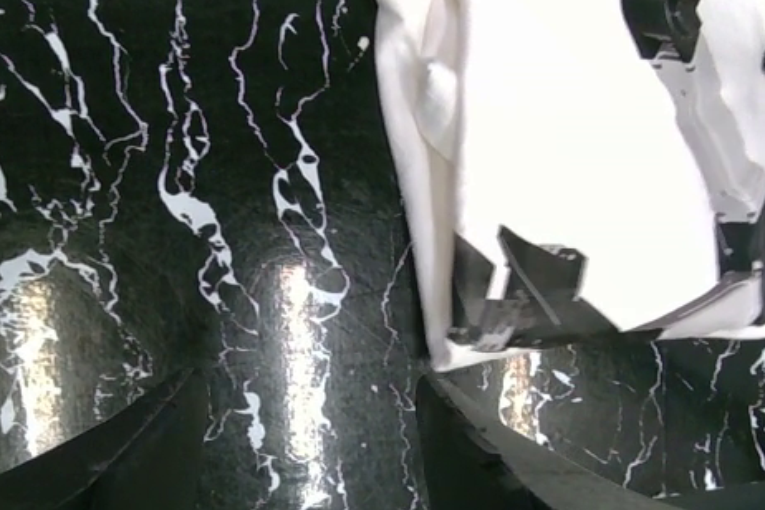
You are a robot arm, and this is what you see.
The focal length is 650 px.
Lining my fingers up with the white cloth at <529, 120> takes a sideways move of 100 mm right.
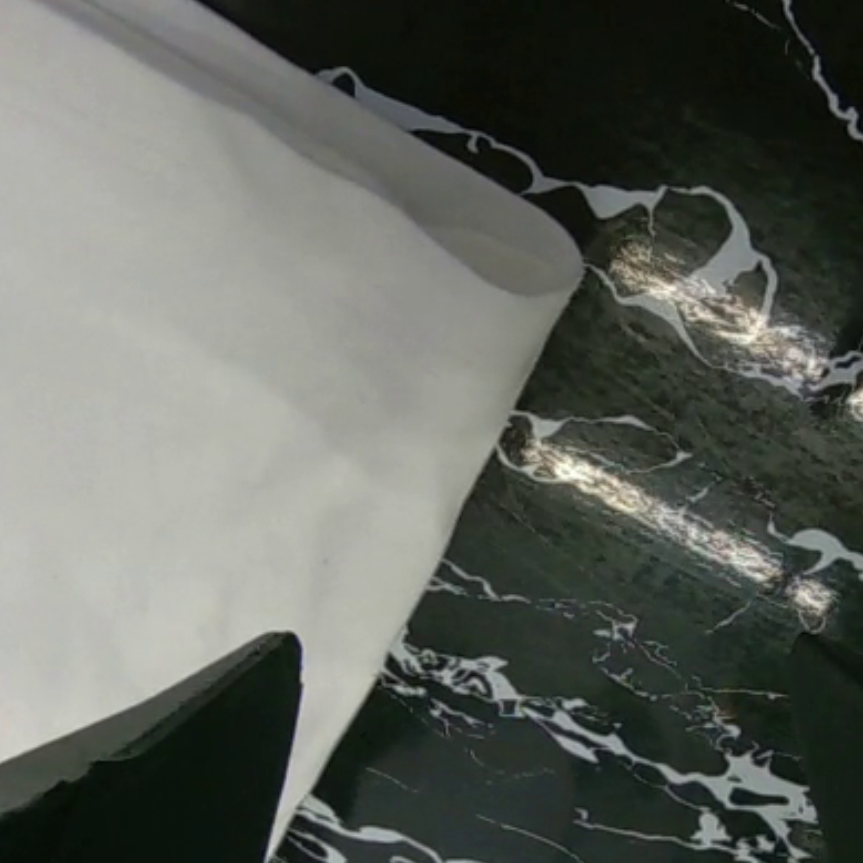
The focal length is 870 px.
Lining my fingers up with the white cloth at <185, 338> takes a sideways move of 78 mm left.
